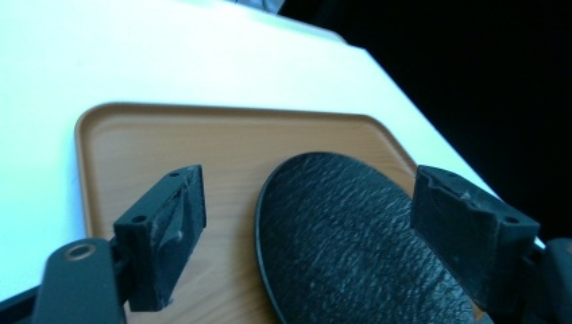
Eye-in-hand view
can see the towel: N
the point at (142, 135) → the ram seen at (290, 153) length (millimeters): not found
the point at (389, 228) depth (millimeters): 289
depth of the round dark textured plate seen at (350, 236) (millimeters): 262
